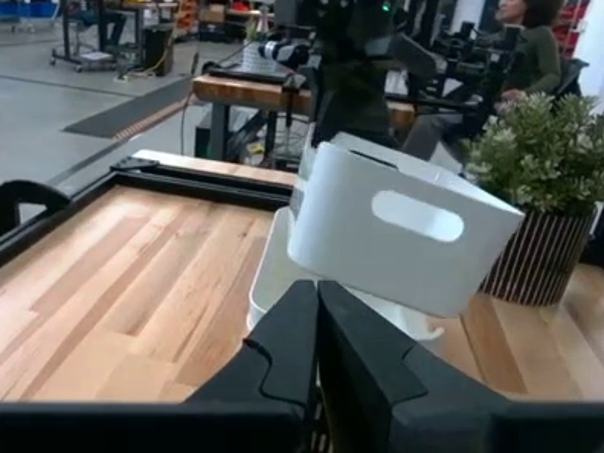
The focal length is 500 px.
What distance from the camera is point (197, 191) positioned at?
0.750m

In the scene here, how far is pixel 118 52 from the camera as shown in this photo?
512.0cm

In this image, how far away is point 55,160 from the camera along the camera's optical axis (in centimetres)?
300.7

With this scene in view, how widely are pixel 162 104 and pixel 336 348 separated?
15.291 feet

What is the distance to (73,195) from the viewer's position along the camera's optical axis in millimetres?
665

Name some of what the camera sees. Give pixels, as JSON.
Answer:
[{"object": "person", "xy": [525, 32]}]

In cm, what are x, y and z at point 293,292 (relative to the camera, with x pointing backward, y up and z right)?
(-9.8, -1.3, -0.2)

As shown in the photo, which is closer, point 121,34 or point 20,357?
point 20,357

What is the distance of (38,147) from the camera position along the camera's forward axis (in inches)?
125.60

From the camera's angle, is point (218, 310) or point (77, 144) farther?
point (77, 144)

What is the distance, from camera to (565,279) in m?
0.586

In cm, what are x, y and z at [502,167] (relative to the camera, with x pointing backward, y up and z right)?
(-54.7, 6.5, 21.8)

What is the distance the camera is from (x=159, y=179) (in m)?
0.759

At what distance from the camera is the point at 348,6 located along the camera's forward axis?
41.6 centimetres

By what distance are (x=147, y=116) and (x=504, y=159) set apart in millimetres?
3896

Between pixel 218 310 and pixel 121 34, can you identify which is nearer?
pixel 218 310

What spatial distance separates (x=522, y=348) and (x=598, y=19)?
3446 mm

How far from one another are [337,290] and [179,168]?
2.464ft
